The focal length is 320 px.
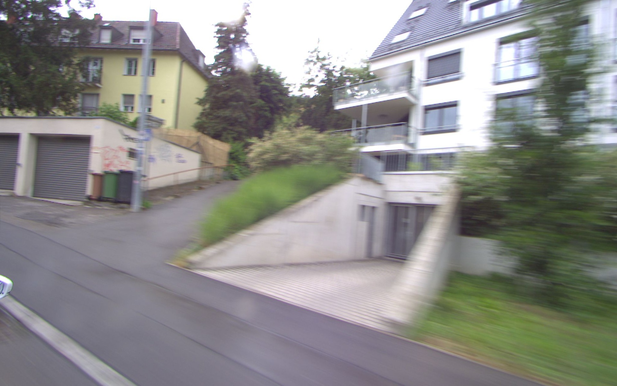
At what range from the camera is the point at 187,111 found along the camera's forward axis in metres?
26.4

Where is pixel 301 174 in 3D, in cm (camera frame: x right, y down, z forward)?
(-25, -78, 958)

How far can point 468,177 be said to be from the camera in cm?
847

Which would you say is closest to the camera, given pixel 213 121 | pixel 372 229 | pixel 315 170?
pixel 315 170

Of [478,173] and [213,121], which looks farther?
[213,121]

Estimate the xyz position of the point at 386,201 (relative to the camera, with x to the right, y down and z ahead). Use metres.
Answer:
(3.37, -0.01, 13.92)

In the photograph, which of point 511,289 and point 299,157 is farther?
point 299,157

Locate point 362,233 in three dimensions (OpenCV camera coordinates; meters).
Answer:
(1.98, 1.17, 12.07)

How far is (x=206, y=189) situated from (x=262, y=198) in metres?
7.97

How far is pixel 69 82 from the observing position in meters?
19.6

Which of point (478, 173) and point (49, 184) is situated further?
point (49, 184)

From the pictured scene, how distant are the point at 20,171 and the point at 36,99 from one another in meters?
11.9

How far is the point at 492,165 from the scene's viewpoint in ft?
22.7

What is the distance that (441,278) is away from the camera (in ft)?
20.0

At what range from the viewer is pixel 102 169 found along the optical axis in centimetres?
1124

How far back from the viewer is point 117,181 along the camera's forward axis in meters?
10.3

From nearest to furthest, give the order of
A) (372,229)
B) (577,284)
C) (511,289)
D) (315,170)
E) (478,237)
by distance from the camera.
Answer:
(577,284) < (511,289) < (478,237) < (315,170) < (372,229)

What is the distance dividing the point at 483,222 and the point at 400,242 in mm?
5007

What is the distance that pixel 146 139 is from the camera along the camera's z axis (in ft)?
33.5

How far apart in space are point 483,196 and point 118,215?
9846 mm

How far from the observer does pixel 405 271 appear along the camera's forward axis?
33.8 feet

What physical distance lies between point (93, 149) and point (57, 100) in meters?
12.8

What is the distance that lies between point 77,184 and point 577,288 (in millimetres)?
14569
